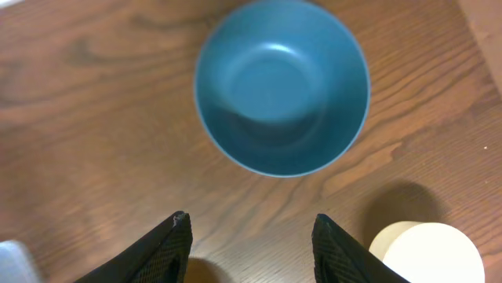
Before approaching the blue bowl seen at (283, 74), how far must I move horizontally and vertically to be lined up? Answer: 0.040 m to the right; 0.016 m up.
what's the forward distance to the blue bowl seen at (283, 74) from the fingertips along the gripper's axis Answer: Roughly 0.242 m.
